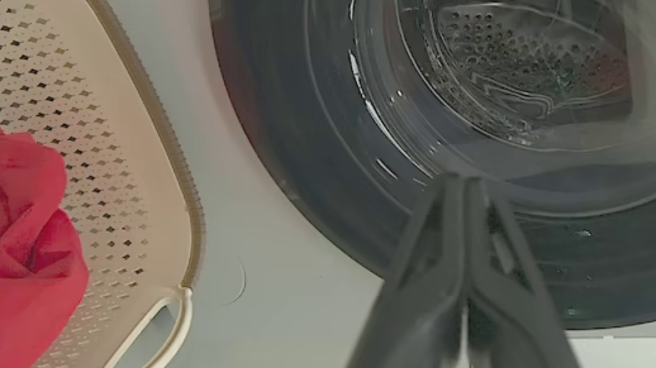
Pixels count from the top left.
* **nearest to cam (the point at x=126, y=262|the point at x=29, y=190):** point at x=29, y=190
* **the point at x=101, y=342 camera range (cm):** 44.7
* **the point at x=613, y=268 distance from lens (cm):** 41.5
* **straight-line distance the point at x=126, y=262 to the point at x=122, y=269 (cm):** 0.7
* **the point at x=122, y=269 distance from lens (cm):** 47.4
